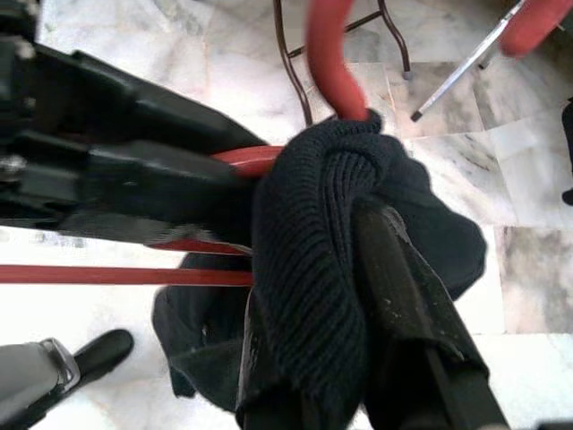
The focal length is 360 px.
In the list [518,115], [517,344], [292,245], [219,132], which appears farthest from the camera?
[518,115]

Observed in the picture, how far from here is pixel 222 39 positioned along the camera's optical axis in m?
1.030

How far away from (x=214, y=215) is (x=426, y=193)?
75 mm

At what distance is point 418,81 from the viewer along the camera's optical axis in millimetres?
1109

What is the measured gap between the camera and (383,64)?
1.108m

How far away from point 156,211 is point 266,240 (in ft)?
0.075

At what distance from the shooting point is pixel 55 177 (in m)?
0.060

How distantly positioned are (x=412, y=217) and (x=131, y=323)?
74.1 centimetres

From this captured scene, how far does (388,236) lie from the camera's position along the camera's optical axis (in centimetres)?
6.7

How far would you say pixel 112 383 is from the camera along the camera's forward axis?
681 millimetres

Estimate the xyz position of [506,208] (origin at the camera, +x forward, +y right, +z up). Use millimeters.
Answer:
(998, 615, 2)

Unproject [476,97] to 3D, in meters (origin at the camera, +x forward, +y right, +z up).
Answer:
(1.135, 0.605, 0.356)

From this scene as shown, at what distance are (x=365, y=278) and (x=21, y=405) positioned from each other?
0.437 metres

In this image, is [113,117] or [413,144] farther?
[413,144]

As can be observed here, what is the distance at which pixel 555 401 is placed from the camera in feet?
2.725

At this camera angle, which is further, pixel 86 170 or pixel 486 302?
pixel 486 302

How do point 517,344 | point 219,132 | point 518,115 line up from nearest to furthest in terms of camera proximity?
point 219,132 < point 517,344 < point 518,115

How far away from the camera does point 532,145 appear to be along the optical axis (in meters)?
1.103

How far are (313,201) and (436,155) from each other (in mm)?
1059

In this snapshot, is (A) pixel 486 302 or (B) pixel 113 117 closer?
(B) pixel 113 117

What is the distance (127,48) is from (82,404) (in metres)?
0.849

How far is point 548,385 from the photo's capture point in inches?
33.15

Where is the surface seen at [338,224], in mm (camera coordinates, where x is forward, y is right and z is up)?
(62, 9, -3)
